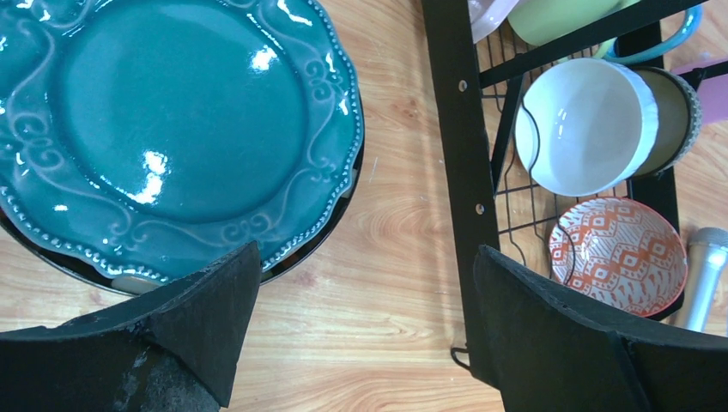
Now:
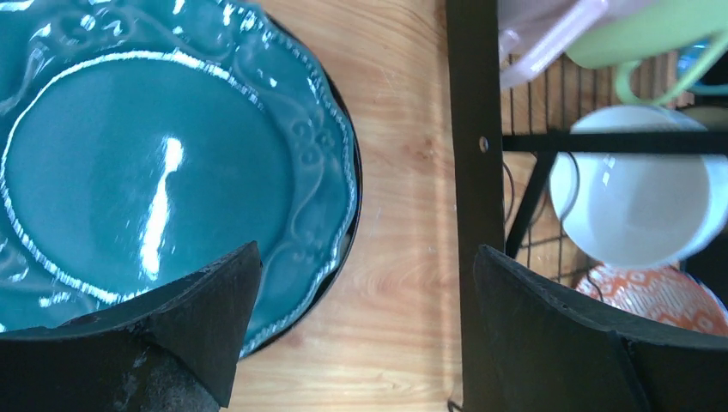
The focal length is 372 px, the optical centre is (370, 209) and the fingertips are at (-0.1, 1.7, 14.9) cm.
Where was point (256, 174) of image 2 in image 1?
[275, 106]
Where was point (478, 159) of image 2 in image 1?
[460, 104]
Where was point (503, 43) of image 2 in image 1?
[470, 9]
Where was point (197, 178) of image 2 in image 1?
[225, 105]
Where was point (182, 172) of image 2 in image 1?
[212, 98]
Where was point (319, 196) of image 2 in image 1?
[331, 127]
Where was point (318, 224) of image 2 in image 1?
[330, 151]
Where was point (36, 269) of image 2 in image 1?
[83, 176]
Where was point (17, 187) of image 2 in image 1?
[71, 99]
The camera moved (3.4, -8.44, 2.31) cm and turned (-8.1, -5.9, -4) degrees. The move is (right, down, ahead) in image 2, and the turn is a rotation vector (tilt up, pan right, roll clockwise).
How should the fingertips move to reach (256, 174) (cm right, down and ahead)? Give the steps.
Same point in image 1: (275, 106)
Lens distortion: small
With the camera's turn undone = (275, 106) rotated by (8.1, 5.9, 4) degrees = (321, 44)
Disparity in y = 44 − 174 = -130 px
Pixels from centre = 44 − 209 = -165 px
Depth = (focal length × move down − pixels from centre × move ahead) / disparity = (372 × (-8.44) − (-165) × 2.31) / (-130) = (-3139.68 − (-381.15)) / (-130) = -2758.53 / (-130) = 21.2 cm
Right of the camera = (x − centre x) × depth / focal length = (256 − 370) × 21.2 / 372 = -6.5 cm
Down from the camera = (y − centre y) × depth / focal length = (174 − 209) × 21.2 / 372 = -2.0 cm
Offset = (right, down, depth) − fingertips = (-6.5, -2.0, 21.2) − (-0.1, 1.7, 14.9) = (-6.4, -3.7, 6.3) cm
Between the fingers? no
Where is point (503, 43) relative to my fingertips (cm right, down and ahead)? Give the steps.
Same point in image 1: (470, 9)
Lens distortion: small
With the camera's turn undone = (470, 9) rotated by (8.1, 5.9, 4) degrees = (542, -64)
Disparity in y = -64 − 43 = -107 px
Pixels from centre = -64 − 209 = -273 px
Depth = (focal length × move down − pixels from centre × move ahead) / disparity = (372 × (-8.44) − (-273) × 2.31) / (-107) = (-3139.68 − (-630.63)) / (-107) = -2509.05 / (-107) = 23.4 cm
Right of the camera = (x − centre x) × depth / focal length = (503 − 370) × 23.4 / 372 = 8.4 cm
Down from the camera = (y − centre y) × depth / focal length = (43 − 209) × 23.4 / 372 = -10.4 cm
Offset = (right, down, depth) − fingertips = (8.4, -10.4, 23.4) − (-0.1, 1.7, 14.9) = (8.5, -12.1, 8.5) cm
Between the fingers? no
